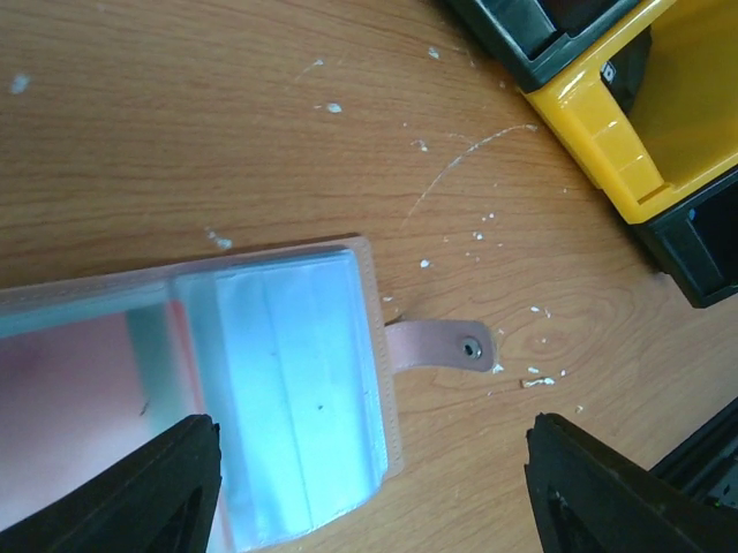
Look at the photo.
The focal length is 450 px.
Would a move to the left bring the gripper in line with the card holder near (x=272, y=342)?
yes
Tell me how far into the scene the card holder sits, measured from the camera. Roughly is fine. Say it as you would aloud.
six inches
